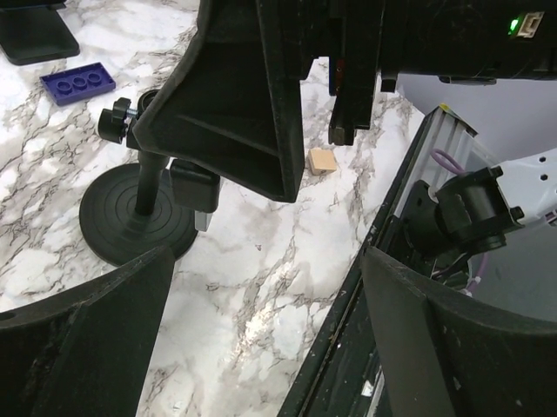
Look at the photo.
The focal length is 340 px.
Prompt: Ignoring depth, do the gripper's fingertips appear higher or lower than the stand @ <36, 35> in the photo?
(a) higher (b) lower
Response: b

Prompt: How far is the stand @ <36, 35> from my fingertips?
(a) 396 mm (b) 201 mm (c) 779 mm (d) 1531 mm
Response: a

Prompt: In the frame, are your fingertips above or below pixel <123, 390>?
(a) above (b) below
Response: a

